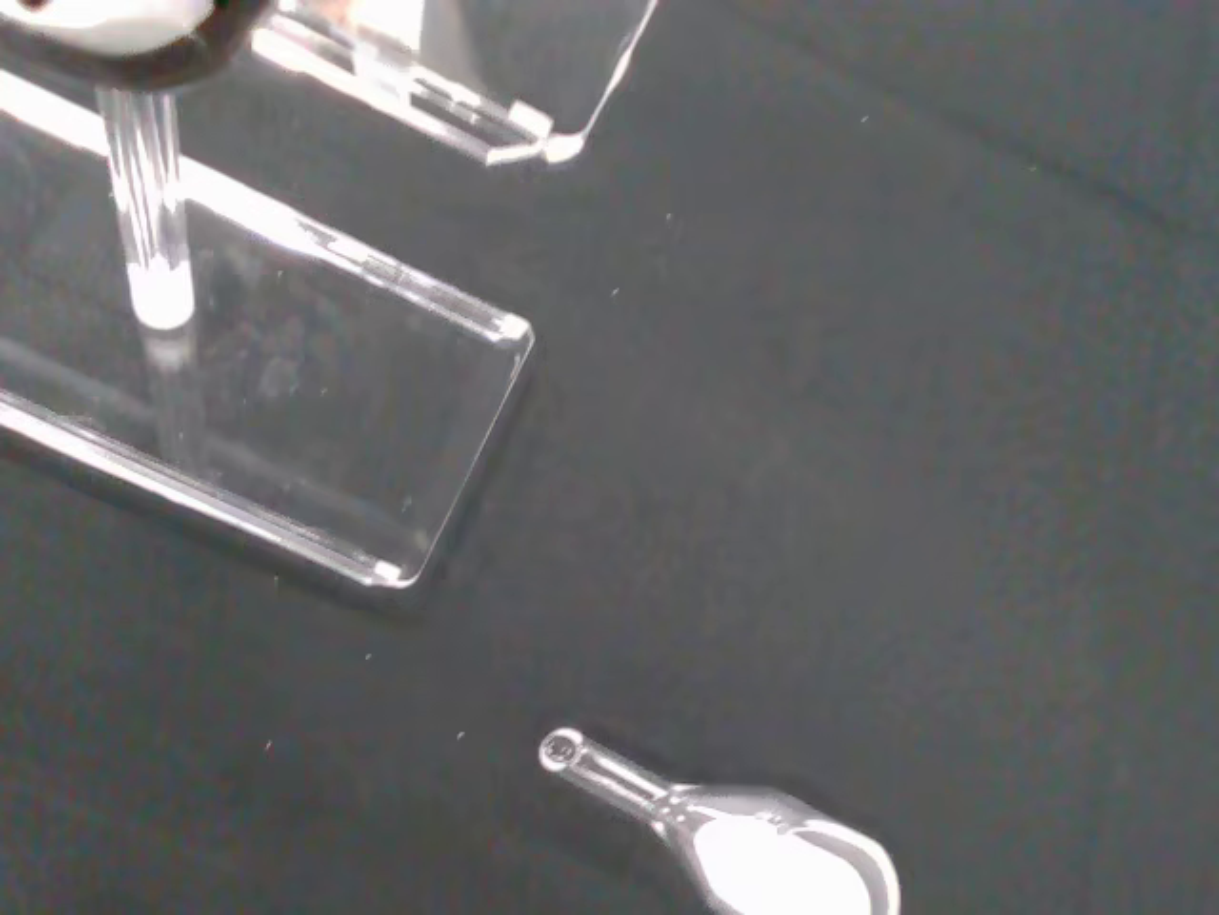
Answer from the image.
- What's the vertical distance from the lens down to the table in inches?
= 12.6
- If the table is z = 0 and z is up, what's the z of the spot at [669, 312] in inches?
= 0.0
